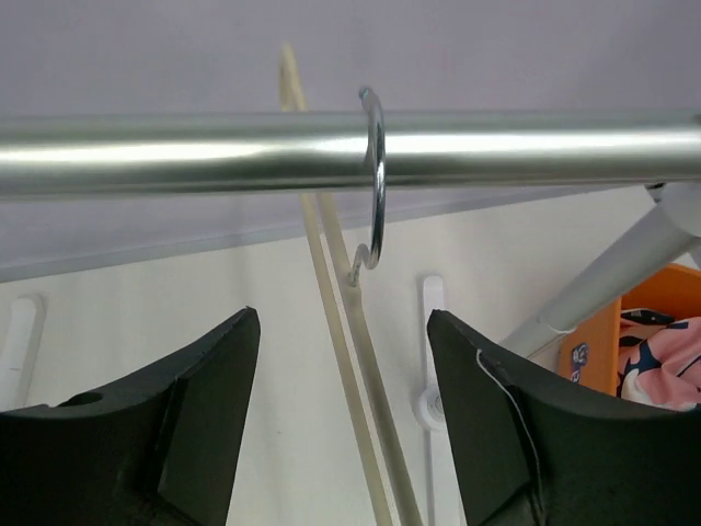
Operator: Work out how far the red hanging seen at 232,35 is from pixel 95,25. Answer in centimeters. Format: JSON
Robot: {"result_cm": null}
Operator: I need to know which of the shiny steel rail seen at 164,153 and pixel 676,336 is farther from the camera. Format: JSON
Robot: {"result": "pixel 676,336"}
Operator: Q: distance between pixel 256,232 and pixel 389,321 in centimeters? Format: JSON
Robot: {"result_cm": 24}
